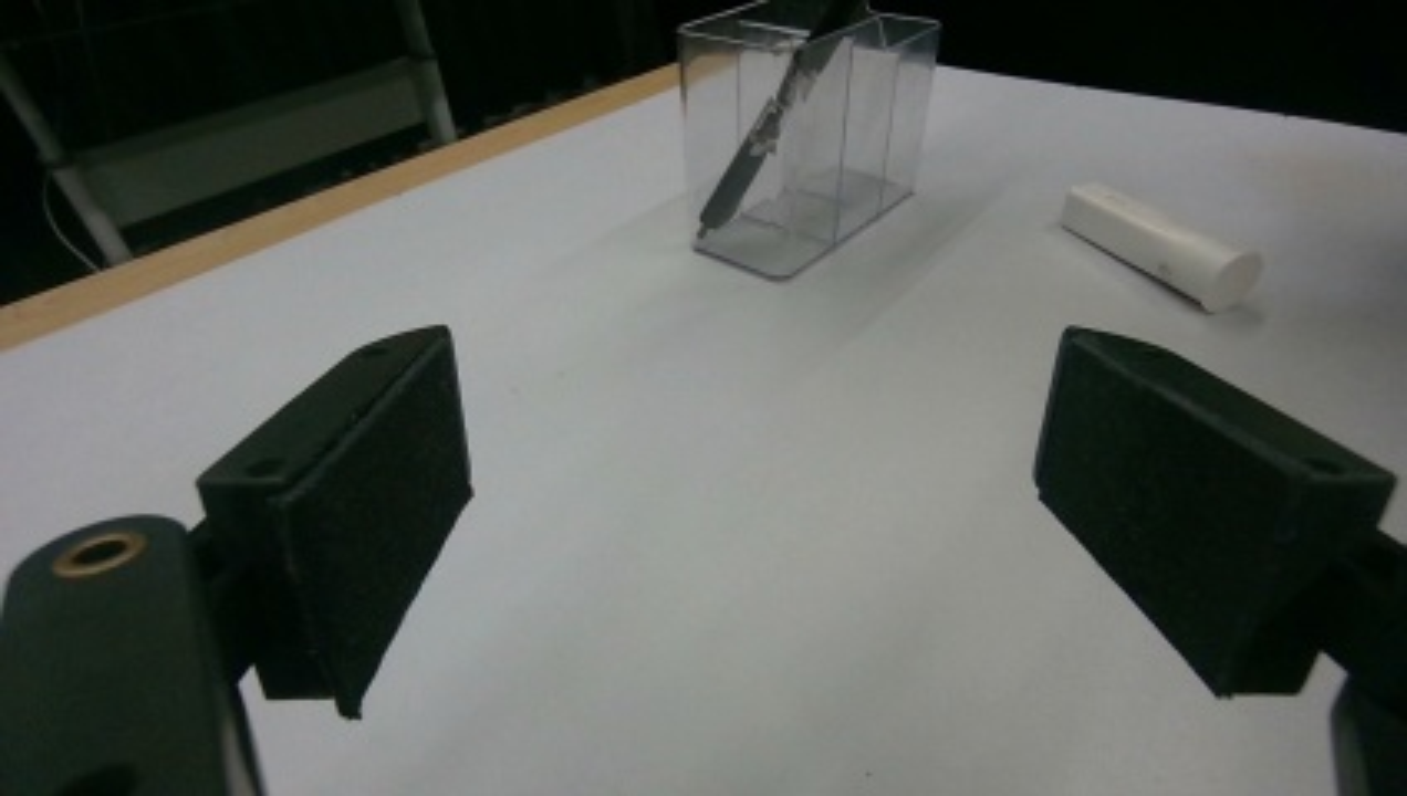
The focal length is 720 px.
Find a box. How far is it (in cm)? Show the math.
Position in the image: (1163, 247)
Edge pixels: (1064, 207), (1252, 291)
Size in pixels = sqrt((1252 - 1064)**2 + (291 - 207)**2) = 206 px
Real size ~ 9.0 cm
Distance from the camera = focal length * real size / size in pixels = 720 * 9.0 / 206 = 31.5 cm
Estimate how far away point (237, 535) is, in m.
0.066
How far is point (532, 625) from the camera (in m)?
0.199
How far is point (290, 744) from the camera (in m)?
0.175
